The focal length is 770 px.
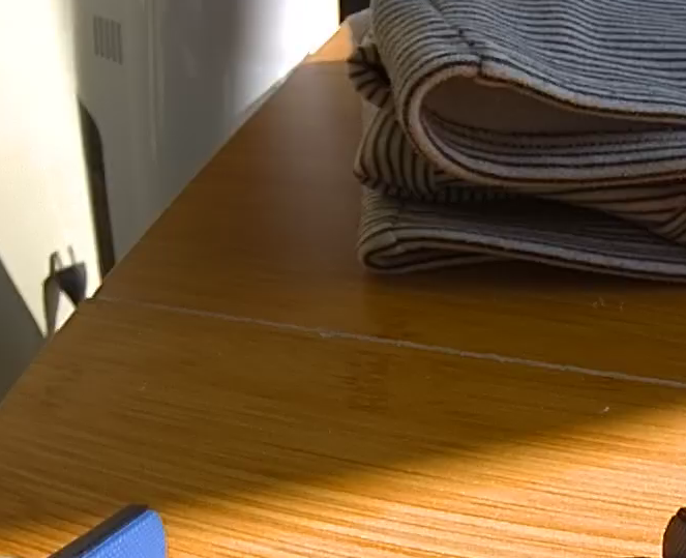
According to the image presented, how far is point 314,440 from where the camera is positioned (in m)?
0.18

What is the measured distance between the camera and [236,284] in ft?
0.74

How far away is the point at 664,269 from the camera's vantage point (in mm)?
216

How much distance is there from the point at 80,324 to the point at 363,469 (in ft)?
0.32

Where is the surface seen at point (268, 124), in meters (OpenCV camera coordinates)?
(-0.030, -0.062, 0.308)

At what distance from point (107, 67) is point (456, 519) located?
1.047 feet

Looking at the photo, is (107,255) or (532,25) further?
(107,255)

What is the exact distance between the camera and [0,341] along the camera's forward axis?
54.2 centimetres

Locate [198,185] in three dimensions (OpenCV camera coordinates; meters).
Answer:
(-0.052, -0.033, 0.273)

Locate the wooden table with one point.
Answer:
[412,435]

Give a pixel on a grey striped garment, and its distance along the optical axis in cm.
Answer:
(577, 114), 20.3 cm

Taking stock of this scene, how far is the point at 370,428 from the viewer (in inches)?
7.14

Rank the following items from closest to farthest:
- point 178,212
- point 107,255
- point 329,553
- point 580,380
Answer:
point 329,553 < point 580,380 < point 178,212 < point 107,255

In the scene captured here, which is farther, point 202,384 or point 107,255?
point 107,255

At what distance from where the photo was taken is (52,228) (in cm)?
56.6

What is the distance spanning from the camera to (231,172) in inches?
11.00

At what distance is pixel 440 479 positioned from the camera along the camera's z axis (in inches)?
6.64

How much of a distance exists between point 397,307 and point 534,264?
0.152ft

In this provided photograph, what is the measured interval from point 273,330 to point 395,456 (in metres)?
0.05
